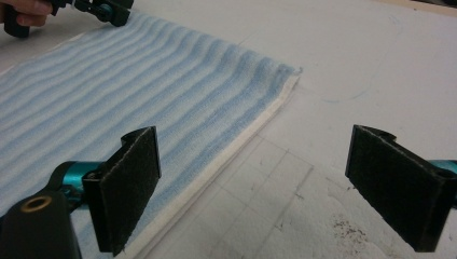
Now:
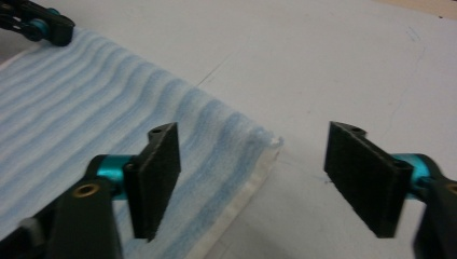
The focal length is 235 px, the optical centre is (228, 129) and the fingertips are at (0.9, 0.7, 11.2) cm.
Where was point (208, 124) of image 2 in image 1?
[247, 64]
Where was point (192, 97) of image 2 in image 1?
[234, 49]
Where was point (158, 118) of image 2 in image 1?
[207, 65]
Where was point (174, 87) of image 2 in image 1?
[219, 44]
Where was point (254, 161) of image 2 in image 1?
[282, 84]
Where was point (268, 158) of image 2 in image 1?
[292, 81]
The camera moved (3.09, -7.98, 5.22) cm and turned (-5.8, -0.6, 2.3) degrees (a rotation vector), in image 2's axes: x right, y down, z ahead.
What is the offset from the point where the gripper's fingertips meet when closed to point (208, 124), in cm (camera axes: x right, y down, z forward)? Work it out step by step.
Same point in image 1: (247, 64)
Lens distortion: small
Without the rotation = (247, 64) rotated by (5.8, 0.6, -2.3) degrees = (247, 37)
Disparity in y = 37 - 124 = -87 px
Pixels from centre = 37 - 129 = -92 px
Depth = (focal length × move down - pixels from centre × move ahead) / disparity = (235 × (-7.98) - (-92) × 5.22) / (-87) = (-1875.3 - (-480.24)) / (-87) = -1395.06 / (-87) = 16.0 cm
Right of the camera = (x - centre x) × depth / focal length = (208 - 228) × 16.0 / 235 = -1.4 cm
Down from the camera = (y - centre y) × depth / focal length = (124 - 129) × 16.0 / 235 = -0.3 cm
From the fingertips = (right, down, depth) - fingertips = (-1.4, -0.3, 16.0) - (0.9, 0.7, 11.2) = (-2.3, -1.0, 4.8) cm
Would the fingertips close on that exact spot? no
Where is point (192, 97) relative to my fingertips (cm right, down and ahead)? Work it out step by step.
Same point in image 1: (234, 49)
Lens distortion: small
Without the rotation = (234, 49) rotated by (5.8, 0.6, -2.3) degrees = (233, 21)
Disparity in y = 21 - 97 = -76 px
Pixels from centre = 21 - 129 = -108 px
Depth = (focal length × move down - pixels from centre × move ahead) / disparity = (235 × (-7.98) - (-108) × 5.22) / (-76) = (-1875.3 - (-563.76)) / (-76) = -1311.54 / (-76) = 17.3 cm
Right of the camera = (x - centre x) × depth / focal length = (192 - 228) × 17.3 / 235 = -2.7 cm
Down from the camera = (y - centre y) × depth / focal length = (97 - 129) × 17.3 / 235 = -2.4 cm
From the fingertips = (right, down, depth) - fingertips = (-2.7, -2.4, 17.3) - (0.9, 0.7, 11.2) = (-3.6, -3.1, 6.1) cm
Would the fingertips close on that exact spot? no
